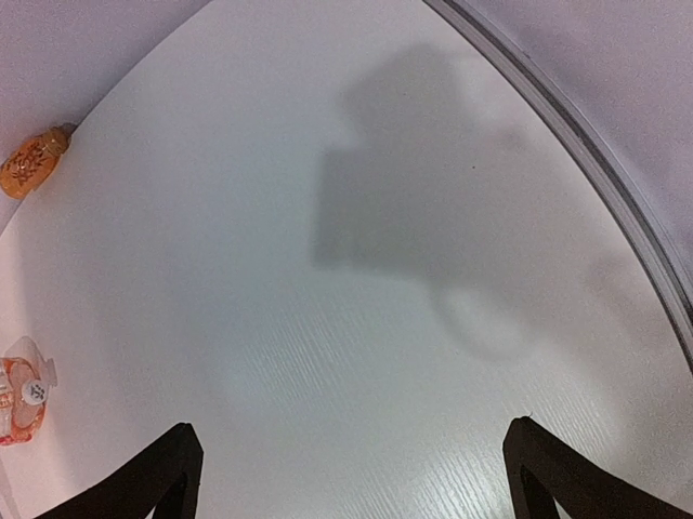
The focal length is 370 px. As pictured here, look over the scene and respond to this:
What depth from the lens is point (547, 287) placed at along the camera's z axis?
0.217 meters

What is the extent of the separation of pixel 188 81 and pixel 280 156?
16.7 cm

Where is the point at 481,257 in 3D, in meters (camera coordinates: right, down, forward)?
(0.087, 0.000, 0.233)

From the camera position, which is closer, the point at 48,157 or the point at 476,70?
the point at 476,70

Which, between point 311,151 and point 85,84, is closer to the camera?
point 311,151

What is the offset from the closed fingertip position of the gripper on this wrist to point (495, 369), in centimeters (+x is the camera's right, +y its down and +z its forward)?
(9.4, 1.9, 12.6)

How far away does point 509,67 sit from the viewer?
0.817 ft

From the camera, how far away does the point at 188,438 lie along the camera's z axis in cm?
8.8

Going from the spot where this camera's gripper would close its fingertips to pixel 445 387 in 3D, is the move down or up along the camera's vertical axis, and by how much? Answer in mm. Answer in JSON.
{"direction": "down", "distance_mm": 32}

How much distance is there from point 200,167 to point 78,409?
31.8 cm

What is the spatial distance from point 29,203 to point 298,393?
527 millimetres

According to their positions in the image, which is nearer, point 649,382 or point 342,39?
point 649,382

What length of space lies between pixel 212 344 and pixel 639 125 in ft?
1.154

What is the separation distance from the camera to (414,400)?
9.09 inches

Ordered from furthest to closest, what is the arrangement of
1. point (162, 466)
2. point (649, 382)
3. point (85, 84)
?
1. point (85, 84)
2. point (649, 382)
3. point (162, 466)

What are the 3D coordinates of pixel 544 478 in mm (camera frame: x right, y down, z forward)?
(47, 53, 69)

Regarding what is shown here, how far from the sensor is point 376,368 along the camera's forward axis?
0.242 meters

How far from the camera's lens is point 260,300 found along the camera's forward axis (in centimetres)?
27.5

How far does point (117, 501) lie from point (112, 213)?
375mm

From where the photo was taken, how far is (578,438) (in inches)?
7.60

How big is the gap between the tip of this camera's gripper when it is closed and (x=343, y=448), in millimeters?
168

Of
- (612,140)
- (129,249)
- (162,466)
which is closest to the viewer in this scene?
(162,466)

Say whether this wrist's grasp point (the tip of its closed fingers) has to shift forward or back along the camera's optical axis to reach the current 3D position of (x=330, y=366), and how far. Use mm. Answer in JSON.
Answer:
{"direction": "forward", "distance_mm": 158}

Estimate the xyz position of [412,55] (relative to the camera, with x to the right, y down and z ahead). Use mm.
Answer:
(52, -166, 270)

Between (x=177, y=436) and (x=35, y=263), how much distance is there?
1.668 feet

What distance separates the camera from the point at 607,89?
0.185 meters

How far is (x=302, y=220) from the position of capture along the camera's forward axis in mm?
274
